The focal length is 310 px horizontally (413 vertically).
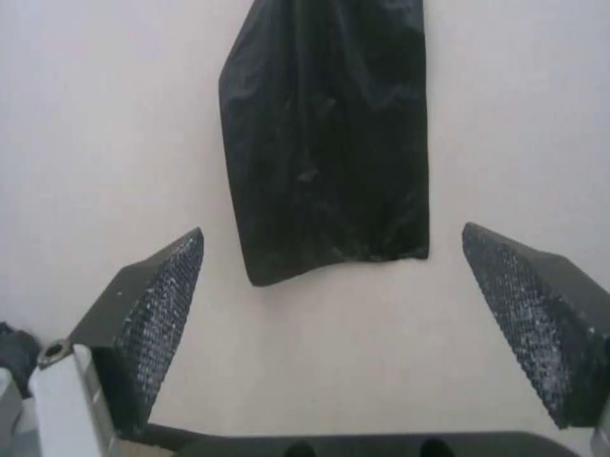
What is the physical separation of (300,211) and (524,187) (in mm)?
312

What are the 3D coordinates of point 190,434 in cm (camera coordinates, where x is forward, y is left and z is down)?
(74.8, 28.3, 37.9)

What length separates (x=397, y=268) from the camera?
502 millimetres

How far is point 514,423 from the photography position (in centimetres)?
52.9

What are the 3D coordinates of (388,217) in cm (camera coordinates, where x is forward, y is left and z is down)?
(47.2, -12.6, -1.3)

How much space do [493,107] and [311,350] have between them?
0.43 m

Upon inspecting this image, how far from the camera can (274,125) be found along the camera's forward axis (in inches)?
16.79

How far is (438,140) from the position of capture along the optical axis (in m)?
0.42

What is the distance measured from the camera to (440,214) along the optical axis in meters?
0.46

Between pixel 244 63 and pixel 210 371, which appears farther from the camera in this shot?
pixel 210 371

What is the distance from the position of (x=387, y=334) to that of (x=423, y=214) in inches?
7.13

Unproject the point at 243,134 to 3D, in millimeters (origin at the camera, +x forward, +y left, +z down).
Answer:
(420, 87, -97)

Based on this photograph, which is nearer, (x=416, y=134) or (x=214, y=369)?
(x=416, y=134)

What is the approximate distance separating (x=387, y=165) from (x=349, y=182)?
0.195ft

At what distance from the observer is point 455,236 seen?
46.0cm

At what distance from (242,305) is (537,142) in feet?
1.68

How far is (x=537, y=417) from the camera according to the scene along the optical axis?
518 mm

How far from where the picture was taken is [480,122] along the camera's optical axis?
40.3 cm

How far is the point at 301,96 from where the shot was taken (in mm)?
421

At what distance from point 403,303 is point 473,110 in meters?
0.25
